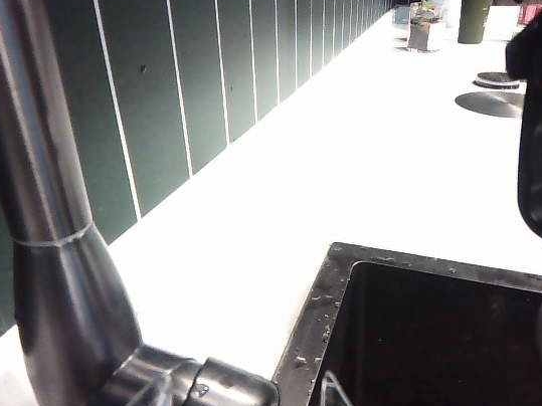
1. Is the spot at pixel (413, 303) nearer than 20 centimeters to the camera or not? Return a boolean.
False
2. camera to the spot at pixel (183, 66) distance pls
Roughly 36.5 centimeters.
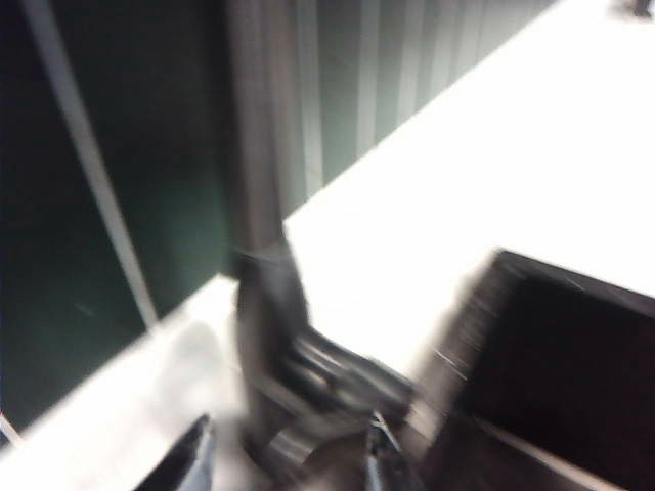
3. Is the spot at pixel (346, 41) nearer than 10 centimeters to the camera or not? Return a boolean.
False
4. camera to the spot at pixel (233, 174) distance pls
Roughly 15.8 centimeters.
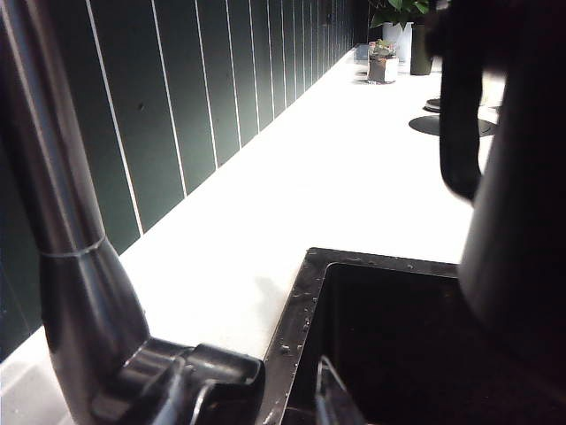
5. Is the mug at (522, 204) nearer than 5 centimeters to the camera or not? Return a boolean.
False
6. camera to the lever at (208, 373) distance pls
Roughly 16.2 centimeters.
